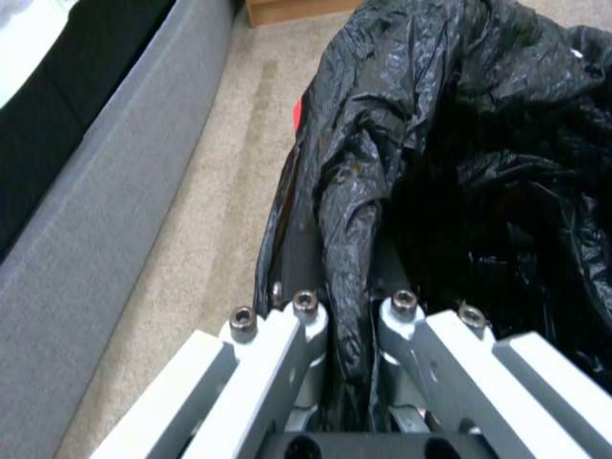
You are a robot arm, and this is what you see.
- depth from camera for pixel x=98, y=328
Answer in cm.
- Approximately 48.5 cm.
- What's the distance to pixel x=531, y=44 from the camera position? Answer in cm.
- Approximately 15.6 cm.
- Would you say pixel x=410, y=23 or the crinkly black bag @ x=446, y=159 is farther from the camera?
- The crinkly black bag @ x=446, y=159.
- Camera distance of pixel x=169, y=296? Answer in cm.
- Approximately 54.4 cm.
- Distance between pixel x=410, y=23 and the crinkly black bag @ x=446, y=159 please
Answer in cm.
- Approximately 6.2 cm.
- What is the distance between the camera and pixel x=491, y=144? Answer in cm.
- Approximately 17.0 cm.
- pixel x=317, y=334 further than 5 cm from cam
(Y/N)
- Y.
